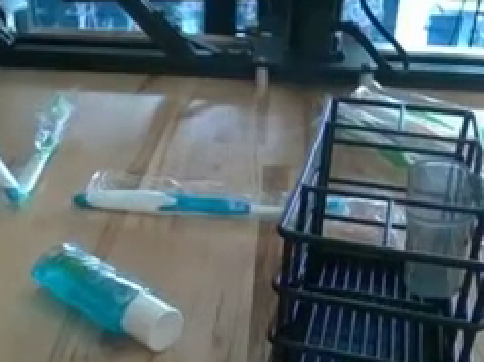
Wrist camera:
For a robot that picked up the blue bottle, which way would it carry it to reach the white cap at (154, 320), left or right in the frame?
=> right
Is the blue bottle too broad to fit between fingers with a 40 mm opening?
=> no
